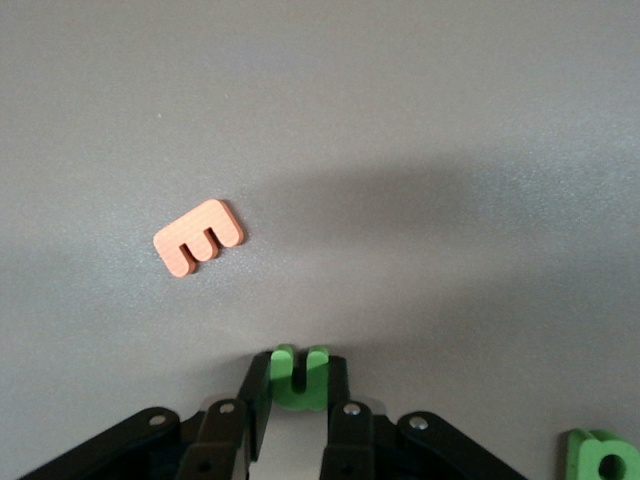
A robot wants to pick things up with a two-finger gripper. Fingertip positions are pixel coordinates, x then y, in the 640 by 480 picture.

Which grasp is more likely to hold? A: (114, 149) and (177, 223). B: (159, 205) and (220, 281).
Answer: B

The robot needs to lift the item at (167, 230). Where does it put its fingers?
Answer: [[172, 191], [228, 283]]

